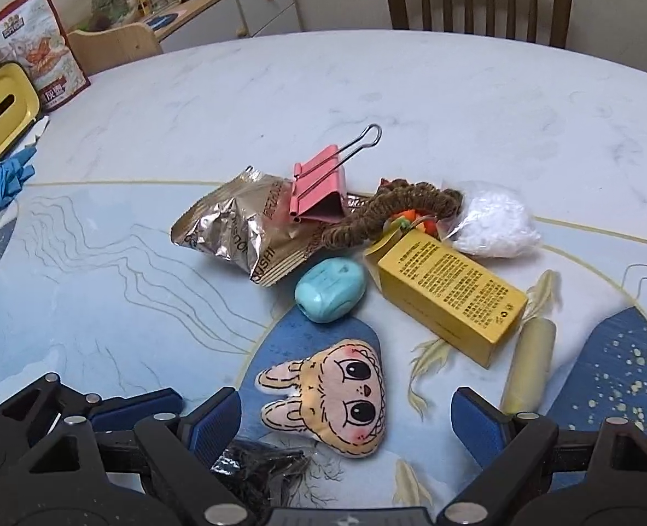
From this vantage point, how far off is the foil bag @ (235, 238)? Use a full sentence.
From the viewpoint of this photo, the foil bag @ (235, 238) is 22.6 centimetres away.
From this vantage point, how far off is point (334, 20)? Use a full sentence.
From the viewpoint of this photo, point (334, 20) is 105.3 centimetres away.
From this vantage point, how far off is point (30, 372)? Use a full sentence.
From the viewpoint of this photo, point (30, 372) is 24.0 centimetres away.
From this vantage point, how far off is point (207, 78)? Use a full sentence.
From the viewpoint of this photo, point (207, 78) is 46.2 centimetres away.
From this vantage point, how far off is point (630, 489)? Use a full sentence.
From the viewpoint of this photo, point (630, 489) is 4.7 centimetres away.
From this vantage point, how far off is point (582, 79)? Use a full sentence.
From the viewpoint of this photo, point (582, 79) is 32.9 centimetres away.
